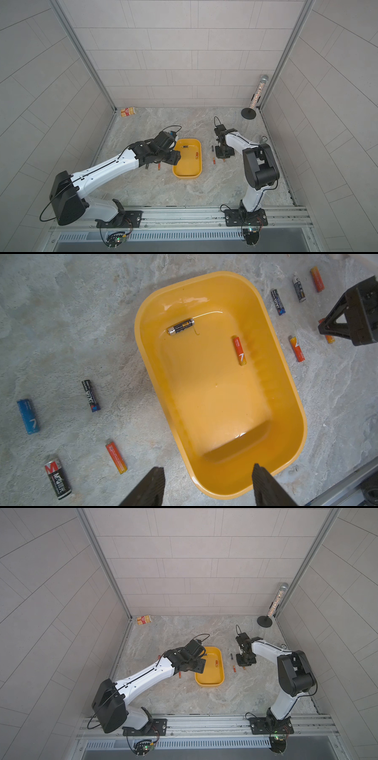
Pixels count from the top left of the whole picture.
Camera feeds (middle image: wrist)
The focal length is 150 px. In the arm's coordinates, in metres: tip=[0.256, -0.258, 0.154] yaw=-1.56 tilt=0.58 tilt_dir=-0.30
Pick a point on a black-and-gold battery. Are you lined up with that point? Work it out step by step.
Black-and-gold battery: pixel (181, 326)
Where the gripper would land: (192, 427)
Gap right in the picture ≈ -0.019 m
Gap up in the picture ≈ 0.141 m
Picture right, in the arm's axes = (cos(yaw), sin(yaw)) = (cos(-1.56), sin(-1.56)) = (0.011, -1.000)
Picture up, in the arm's axes = (-sin(yaw), cos(yaw)) = (1.000, 0.011)
Move = gap right · picture right + gap up · picture up = -0.019 · (0.011, -1.000) + 0.141 · (1.000, 0.011) = (0.141, 0.021) m
New position = tip + move = (0.256, -0.258) + (0.141, 0.021) = (0.397, -0.237) m
Length of the move = √(0.141² + 0.021²) = 0.143 m
Lined up (within 0.02 m)? 0.143 ≥ 0.02, so no
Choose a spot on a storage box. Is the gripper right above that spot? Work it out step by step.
Storage box: pixel (297, 407)
Where the gripper would land: (192, 427)
Gap right in the picture ≈ 0.136 m
Gap up in the picture ≈ 0.030 m
Picture right, in the arm's axes = (cos(yaw), sin(yaw)) = (cos(-1.56), sin(-1.56)) = (0.011, -1.000)
Picture up, in the arm's axes = (-sin(yaw), cos(yaw)) = (1.000, 0.011)
Move = gap right · picture right + gap up · picture up = 0.136 · (0.011, -1.000) + 0.030 · (1.000, 0.011) = (0.031, -0.136) m
New position = tip + move = (0.256, -0.258) + (0.031, -0.136) = (0.287, -0.394) m
Length of the move = √(0.031² + (-0.136)²) = 0.139 m
Lined up (within 0.02 m)? 0.139 ≥ 0.02, so no
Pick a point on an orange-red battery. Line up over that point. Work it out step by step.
Orange-red battery: pixel (240, 350)
Where the gripper would land: (192, 427)
Gap right in the picture ≈ 0.074 m
Gap up in the picture ≈ 0.112 m
Picture right, in the arm's axes = (cos(yaw), sin(yaw)) = (cos(-1.56), sin(-1.56)) = (0.011, -1.000)
Picture up, in the arm's axes = (-sin(yaw), cos(yaw)) = (1.000, 0.011)
Move = gap right · picture right + gap up · picture up = 0.074 · (0.011, -1.000) + 0.112 · (1.000, 0.011) = (0.113, -0.073) m
New position = tip + move = (0.256, -0.258) + (0.113, -0.073) = (0.369, -0.331) m
Length of the move = √(0.113² + (-0.073)²) = 0.135 m
Lined up before moving (within 0.02 m)? 0.135 ≥ 0.02, so no
